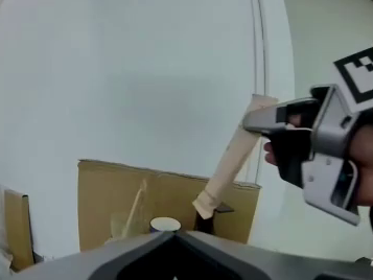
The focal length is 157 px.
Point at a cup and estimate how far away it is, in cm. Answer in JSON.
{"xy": [164, 226], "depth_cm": 35.1}
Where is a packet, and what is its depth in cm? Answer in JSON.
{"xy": [230, 162], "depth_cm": 23.3}
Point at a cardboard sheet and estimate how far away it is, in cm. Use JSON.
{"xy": [132, 192], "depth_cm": 48.7}
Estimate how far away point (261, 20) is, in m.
0.411
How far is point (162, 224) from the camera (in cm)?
35.8
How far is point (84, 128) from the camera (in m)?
0.525
